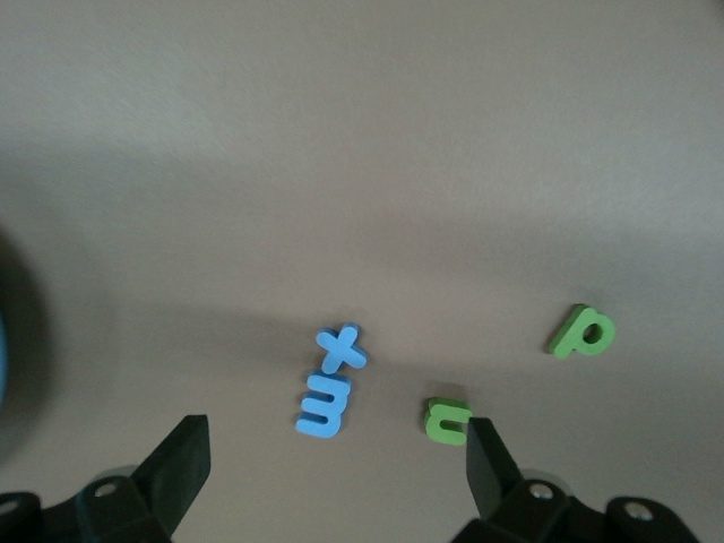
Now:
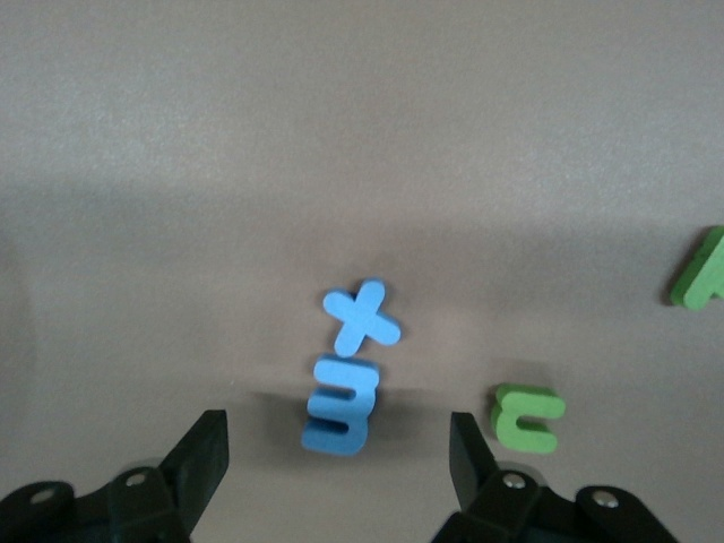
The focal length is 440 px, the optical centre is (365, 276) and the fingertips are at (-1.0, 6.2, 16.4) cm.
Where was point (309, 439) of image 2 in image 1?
[301, 425]
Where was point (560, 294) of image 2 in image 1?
[476, 341]
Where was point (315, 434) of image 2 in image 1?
[305, 423]
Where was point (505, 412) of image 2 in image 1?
[432, 416]
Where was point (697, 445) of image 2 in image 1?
[561, 445]
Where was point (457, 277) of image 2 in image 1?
[407, 326]
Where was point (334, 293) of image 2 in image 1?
[323, 332]
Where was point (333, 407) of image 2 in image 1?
[319, 406]
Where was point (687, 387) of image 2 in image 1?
[557, 408]
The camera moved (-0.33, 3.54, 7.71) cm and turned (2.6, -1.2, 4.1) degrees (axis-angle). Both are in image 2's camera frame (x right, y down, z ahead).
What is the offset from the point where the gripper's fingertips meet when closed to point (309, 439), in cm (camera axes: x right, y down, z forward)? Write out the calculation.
Match in image 1: (301, 425)
Lens distortion: small
With the camera's turn undone = (301, 425) rotated by (-2.6, 1.2, -4.1) degrees = (321, 451)
Parallax in x = 321 - 309 = 12 px
Pixels from centre = 321 - 365 = -44 px
Depth = (focal length * move right - pixels from centre * move ahead) / parallax = (440 * (-0.33) - (-44) * 7.71) / 12 = (-145.2 - (-339.24)) / 12 = 194.04 / 12 = 16.2 cm
Right of the camera = (x - centre x) * depth / focal length = (309 - 365) * 16.2 / 440 = -2.1 cm
Down from the camera = (y - centre y) * depth / focal length = (439 - 276) * 16.2 / 440 = 6.0 cm
From the fingertips = (right, down, depth) - fingertips = (-2.1, 6.0, 16.2) - (-1.0, 6.2, 16.4) = (-1.1, -0.2, -0.2) cm
Is that point where the fingertips would close? yes
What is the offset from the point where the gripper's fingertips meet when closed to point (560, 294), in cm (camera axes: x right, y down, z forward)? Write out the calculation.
Match in image 1: (476, 341)
Lens distortion: small
With the camera's turn undone = (476, 341) rotated by (-2.6, 1.2, -4.1) degrees = (492, 353)
Parallax in x = 492 - 560 = -68 px
Pixels from centre = 492 - 365 = 127 px
Depth = (focal length * move right - pixels from centre * move ahead) / parallax = (440 * (-0.33) - 127 * 7.71) / (-68) = (-145.2 - 979.17) / (-68) = -1124.37 / (-68) = 16.5 cm
Right of the camera = (x - centre x) * depth / focal length = (560 - 365) * 16.5 / 440 = 7.3 cm
Down from the camera = (y - centre y) * depth / focal length = (294 - 276) * 16.5 / 440 = 0.7 cm
From the fingertips = (right, down, depth) - fingertips = (7.3, 0.7, 16.5) - (-1.0, 6.2, 16.4) = (8.3, -5.5, 0.1) cm
Is that point where the fingertips would close? no
